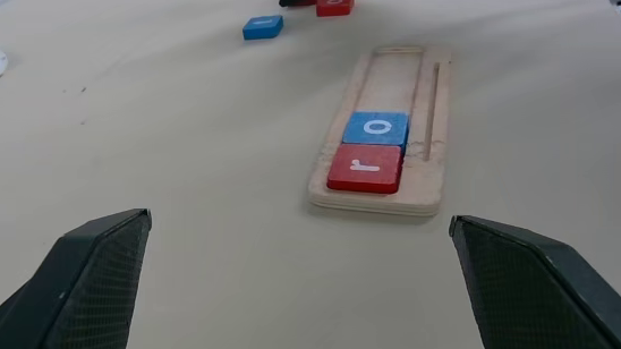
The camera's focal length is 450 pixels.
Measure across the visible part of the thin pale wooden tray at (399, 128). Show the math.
Real size ≈ 6.5 cm
Edges: (332, 123), (446, 133)
Size in the image = sqrt((446 - 332)^2 + (133 - 123)^2) = 114 px
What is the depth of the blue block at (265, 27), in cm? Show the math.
Real size ≈ 3.6 cm
Edges: (243, 29), (282, 26)
Size in the image = sqrt((282 - 243)^2 + (29 - 26)^2) = 39 px
Depth = focal length * real size / size in the image = 450 * 3.6 / 39 = 41.5 cm
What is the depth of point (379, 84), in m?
0.305
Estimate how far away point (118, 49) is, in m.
0.472
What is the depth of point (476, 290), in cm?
9.2
